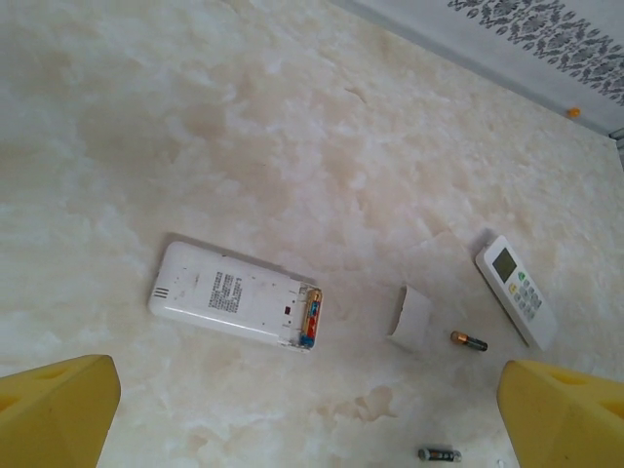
> What's the straight distance from the remote control at pixel (x=229, y=305) over to the point at (x=286, y=99) in millimeters?
Somewhere around 207 millimetres.
> In this picture, how far from the camera is the point at (x=414, y=36) in millimeters?
The camera is 507 millimetres from the point at (x=414, y=36).
> Depth to the point at (x=127, y=249), please. Answer in millimeters.
The camera is 264 millimetres from the point at (x=127, y=249).
> Which of the point at (x=171, y=255) and the point at (x=469, y=158) is the camera farther from?
the point at (x=469, y=158)
> Please determine how far apart the point at (x=173, y=250) and the point at (x=366, y=123) are. Answer in millimeters.
That's roughly 249 millimetres.
> So how far away from us is the remote control at pixel (x=229, y=305) in this picture in millimeters?
269 millimetres, roughly.
